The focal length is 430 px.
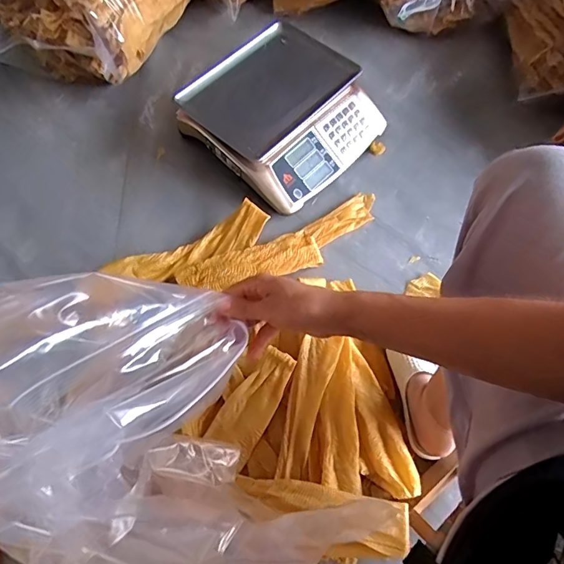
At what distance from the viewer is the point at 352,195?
897 mm

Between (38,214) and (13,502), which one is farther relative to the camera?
(38,214)

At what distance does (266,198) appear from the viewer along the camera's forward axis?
2.793ft

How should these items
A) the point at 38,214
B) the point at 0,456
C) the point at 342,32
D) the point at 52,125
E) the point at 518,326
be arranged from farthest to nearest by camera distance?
the point at 342,32
the point at 52,125
the point at 38,214
the point at 518,326
the point at 0,456

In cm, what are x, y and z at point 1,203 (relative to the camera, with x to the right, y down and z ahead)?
(-56.7, -16.0, 87.6)

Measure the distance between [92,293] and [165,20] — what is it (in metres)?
0.936

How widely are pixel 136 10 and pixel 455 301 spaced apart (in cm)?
95.1

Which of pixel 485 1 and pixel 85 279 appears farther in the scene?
pixel 485 1

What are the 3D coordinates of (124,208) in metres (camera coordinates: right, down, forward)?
(-0.313, -0.147, 0.859)

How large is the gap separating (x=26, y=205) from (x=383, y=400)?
2.553 feet

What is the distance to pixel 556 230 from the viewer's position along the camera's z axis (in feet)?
1.295

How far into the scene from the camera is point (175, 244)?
826mm

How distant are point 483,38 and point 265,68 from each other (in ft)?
1.871

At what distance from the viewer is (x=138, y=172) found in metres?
0.896

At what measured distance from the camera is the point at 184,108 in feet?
2.801

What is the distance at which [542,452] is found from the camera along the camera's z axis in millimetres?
422

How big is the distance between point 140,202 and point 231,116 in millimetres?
246

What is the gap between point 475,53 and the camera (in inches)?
42.15

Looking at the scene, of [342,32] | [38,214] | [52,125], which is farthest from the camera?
[342,32]

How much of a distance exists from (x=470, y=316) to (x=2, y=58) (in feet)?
3.902

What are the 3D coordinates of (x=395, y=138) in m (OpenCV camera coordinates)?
(0.248, -0.314, 0.950)

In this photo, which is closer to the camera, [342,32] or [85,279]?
[85,279]

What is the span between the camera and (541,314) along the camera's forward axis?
0.320 metres
